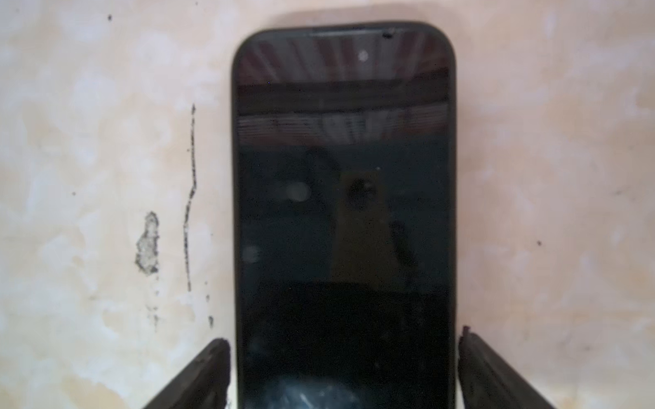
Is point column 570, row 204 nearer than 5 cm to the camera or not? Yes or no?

no

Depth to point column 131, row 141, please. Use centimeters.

approximately 11.3 cm

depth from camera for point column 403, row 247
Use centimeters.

approximately 8.9 cm

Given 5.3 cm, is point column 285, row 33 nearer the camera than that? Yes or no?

no

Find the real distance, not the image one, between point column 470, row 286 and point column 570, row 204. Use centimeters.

approximately 4.6 cm

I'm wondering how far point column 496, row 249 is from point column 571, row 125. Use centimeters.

approximately 5.0 cm

